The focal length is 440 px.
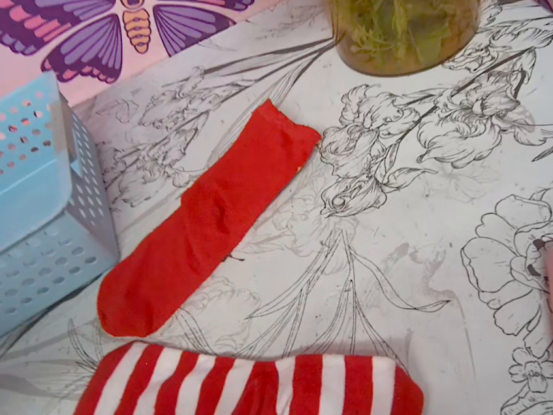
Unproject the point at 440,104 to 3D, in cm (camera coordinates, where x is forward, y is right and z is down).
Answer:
(37.1, 14.2, -8.3)

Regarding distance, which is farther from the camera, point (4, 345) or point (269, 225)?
point (4, 345)

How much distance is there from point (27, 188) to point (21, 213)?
3.6 centimetres

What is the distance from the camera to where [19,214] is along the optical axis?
0.48 meters

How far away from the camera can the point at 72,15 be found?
0.55m

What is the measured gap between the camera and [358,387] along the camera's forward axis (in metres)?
0.25

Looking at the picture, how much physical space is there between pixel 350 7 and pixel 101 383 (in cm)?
34.0

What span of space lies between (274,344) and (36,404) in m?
0.19

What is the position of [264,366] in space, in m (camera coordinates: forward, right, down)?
(0.286, -0.007, 0.096)

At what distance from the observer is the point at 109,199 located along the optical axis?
452 mm

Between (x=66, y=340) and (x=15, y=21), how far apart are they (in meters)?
0.38

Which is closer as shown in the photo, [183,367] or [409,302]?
[409,302]

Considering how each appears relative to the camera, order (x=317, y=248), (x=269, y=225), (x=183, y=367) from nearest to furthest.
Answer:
(x=183, y=367), (x=317, y=248), (x=269, y=225)

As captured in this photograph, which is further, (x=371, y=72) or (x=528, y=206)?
(x=371, y=72)

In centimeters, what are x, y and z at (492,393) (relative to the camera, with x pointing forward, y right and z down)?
(23.9, 12.1, 9.6)

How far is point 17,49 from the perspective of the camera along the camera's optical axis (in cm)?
56.4

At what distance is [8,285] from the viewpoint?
1.172 feet

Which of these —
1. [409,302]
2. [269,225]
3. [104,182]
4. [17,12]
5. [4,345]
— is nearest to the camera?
[409,302]

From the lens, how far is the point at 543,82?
0.34 m

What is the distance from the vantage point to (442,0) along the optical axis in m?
0.35

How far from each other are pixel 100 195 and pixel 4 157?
153 millimetres

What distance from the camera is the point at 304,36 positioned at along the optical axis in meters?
0.50

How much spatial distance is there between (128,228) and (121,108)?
18.9 cm
